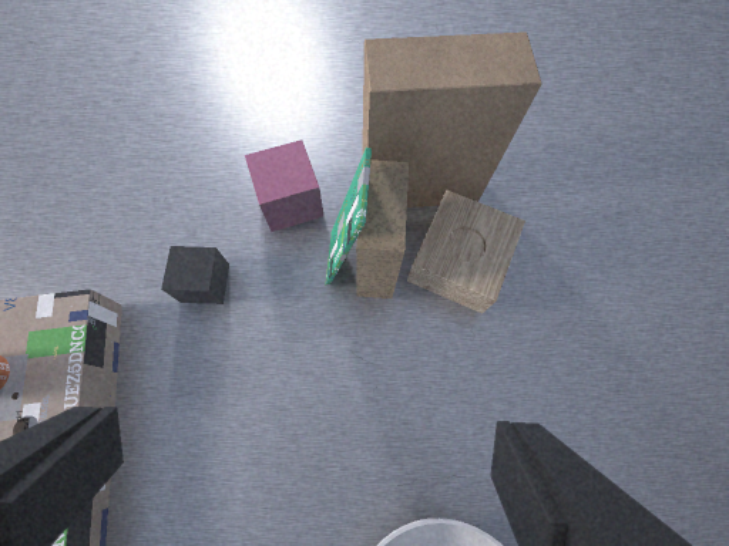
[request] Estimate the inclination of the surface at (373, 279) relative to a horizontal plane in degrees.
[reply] approx. 90°
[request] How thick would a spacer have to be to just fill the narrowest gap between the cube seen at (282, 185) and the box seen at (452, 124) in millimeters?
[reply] approx. 43 mm
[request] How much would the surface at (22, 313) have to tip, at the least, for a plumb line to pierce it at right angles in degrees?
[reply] approx. 0°
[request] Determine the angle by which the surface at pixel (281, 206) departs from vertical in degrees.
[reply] approx. 1°
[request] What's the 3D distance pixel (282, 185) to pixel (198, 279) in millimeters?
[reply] approx. 109 mm
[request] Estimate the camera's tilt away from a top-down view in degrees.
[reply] approx. 20°
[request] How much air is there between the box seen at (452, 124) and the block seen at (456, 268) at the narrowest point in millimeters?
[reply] approx. 7 mm
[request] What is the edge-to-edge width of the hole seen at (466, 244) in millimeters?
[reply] approx. 34 mm
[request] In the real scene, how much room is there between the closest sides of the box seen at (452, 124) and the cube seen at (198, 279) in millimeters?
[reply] approx. 145 mm
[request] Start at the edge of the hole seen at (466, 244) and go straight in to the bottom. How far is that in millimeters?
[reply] approx. 5 mm
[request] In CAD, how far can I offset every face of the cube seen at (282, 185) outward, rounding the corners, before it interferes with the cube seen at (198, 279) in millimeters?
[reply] approx. 51 mm
